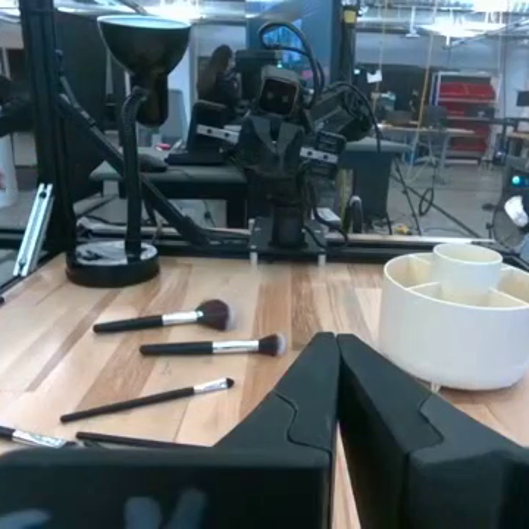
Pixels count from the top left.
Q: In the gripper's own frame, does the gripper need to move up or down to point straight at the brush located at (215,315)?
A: down
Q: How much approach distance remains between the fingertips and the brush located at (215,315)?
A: 37.6 centimetres
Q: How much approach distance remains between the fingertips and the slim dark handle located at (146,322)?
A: 36.4 centimetres
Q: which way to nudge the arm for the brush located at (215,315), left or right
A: left
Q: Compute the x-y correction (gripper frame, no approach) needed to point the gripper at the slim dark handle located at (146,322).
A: left: 16.7 centimetres; down: 18.3 centimetres
